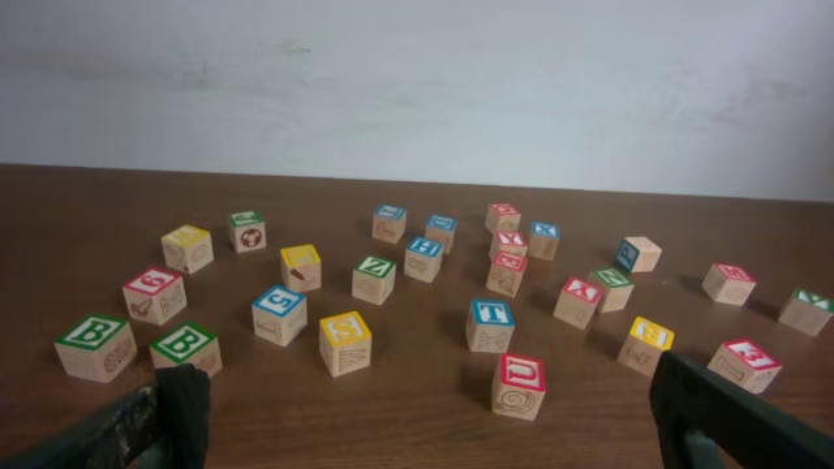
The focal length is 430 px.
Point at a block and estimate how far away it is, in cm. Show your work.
Position in the image: (97, 347)
Edges: (77, 324), (117, 372)
Size in the image = √((117 - 77)² + (372 - 324)²) = 62 px
Actual size ≈ 4.1 cm
Depth = focal length · actual size / size in the image = 430 · 4.1 / 62 = 28.4 cm
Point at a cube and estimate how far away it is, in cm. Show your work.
Position in the image: (279, 308)
Edges: (252, 305), (306, 324)
Size in the image = √((306 - 252)² + (324 - 305)²) = 57 px
Actual size ≈ 4.5 cm
Depth = focal length · actual size / size in the image = 430 · 4.5 / 57 = 33.9 cm
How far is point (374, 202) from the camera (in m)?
0.563
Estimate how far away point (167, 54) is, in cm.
50.6
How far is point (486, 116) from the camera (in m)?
0.603
